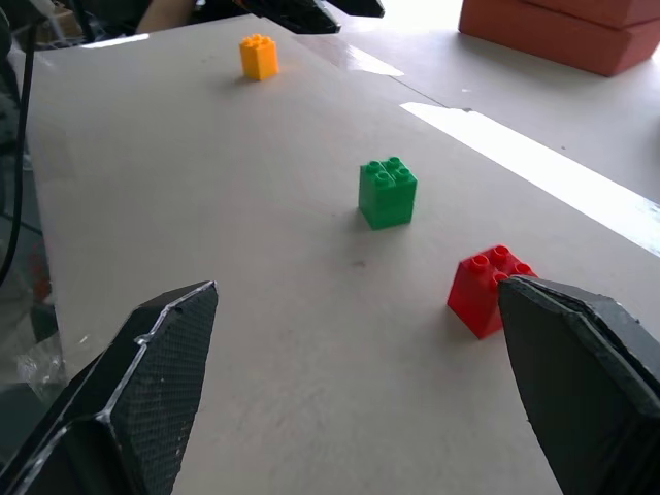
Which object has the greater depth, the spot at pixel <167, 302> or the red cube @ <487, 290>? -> the red cube @ <487, 290>
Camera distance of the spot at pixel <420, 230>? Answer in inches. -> approximately 11.6 in
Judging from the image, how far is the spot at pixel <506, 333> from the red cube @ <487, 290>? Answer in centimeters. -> approximately 12.3 cm
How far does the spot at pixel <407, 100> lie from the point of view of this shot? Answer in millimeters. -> approximately 448 mm
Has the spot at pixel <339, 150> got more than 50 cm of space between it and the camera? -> no
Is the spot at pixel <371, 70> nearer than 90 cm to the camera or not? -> yes
